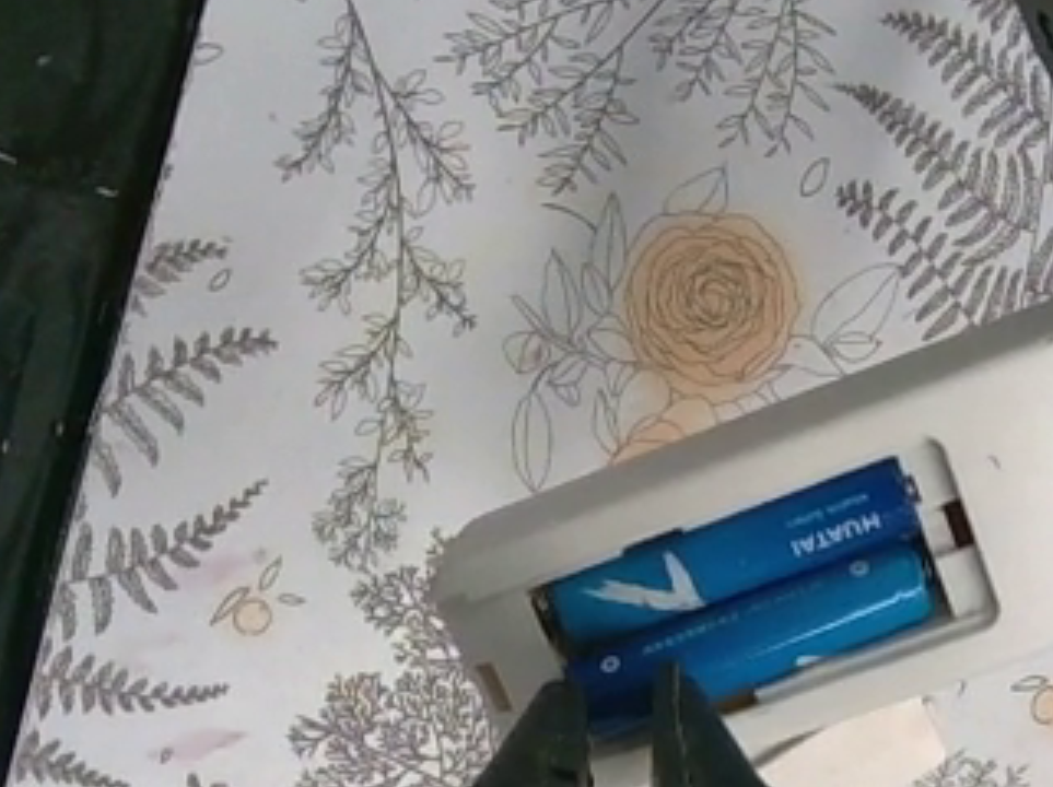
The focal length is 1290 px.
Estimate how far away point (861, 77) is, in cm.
27.9
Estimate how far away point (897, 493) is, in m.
0.143
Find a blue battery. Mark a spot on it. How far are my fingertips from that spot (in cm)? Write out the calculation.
Where the fingertips would meet: pixel (622, 705), depth ≈ 14.9 cm
Blue battery: pixel (687, 572), depth ≈ 14.6 cm
Ahead = object depth - fingertip depth = 14.6 - 14.9 = -0.3 cm
Right of the fingertips ≈ 0.7 cm
Down from the fingertips ≈ -1.5 cm
Straight-line distance = √(ahead² + right² + down²) = √((-0.3)² + 0.7² + (-1.5)²) = 1.7 cm
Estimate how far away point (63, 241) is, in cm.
24.8
